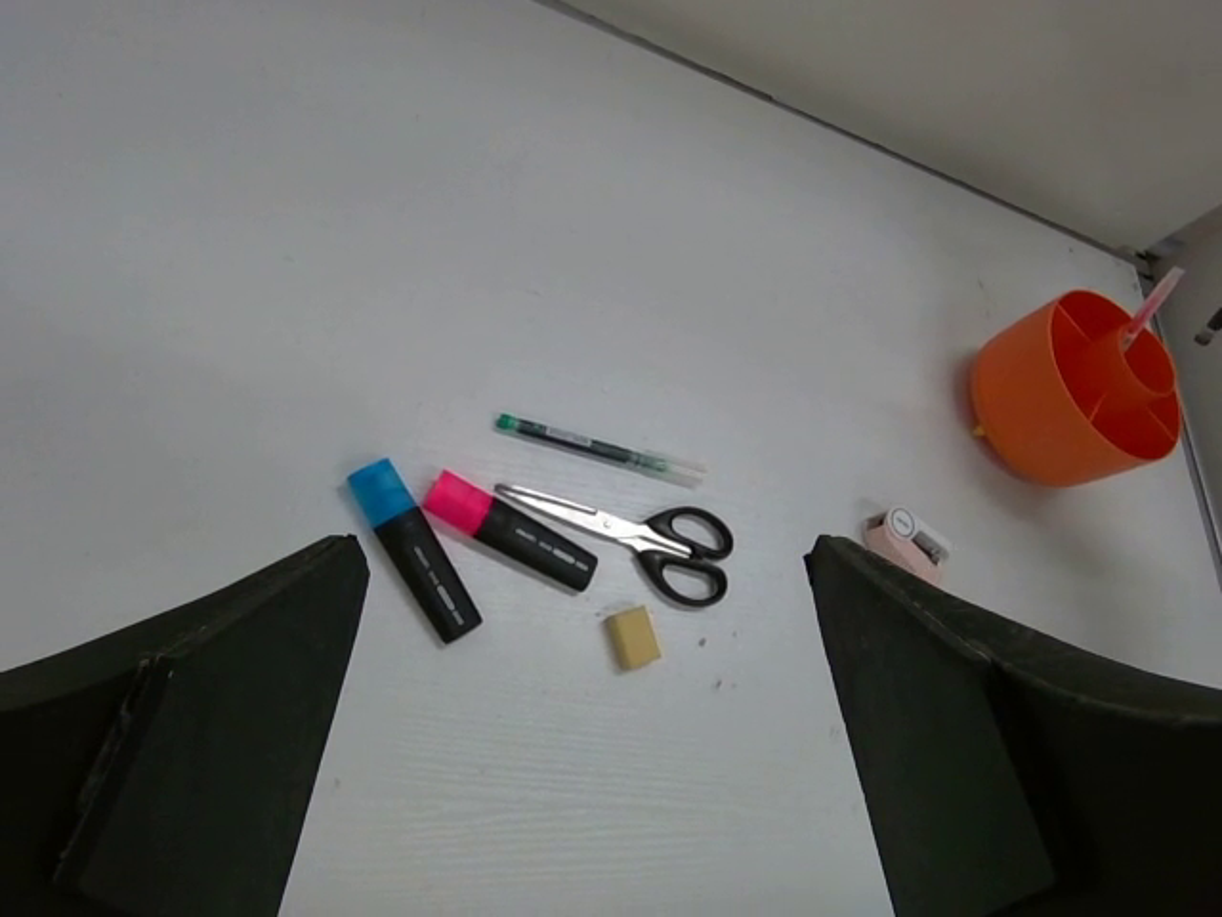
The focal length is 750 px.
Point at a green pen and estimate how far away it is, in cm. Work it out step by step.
Location: (673, 469)
Edges: (495, 420), (701, 477)
Size in pixels = sqrt((701 - 495)**2 + (477 - 420)**2) = 214 px
True size ~ 14.3 cm
Distance = focal length * true size / size in pixels = 750 * 14.3 / 214 = 50.1 cm
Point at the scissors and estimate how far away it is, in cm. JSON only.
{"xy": [663, 549], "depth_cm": 46.7}
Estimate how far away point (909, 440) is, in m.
0.596
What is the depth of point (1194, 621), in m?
0.668
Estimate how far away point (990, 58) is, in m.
0.649
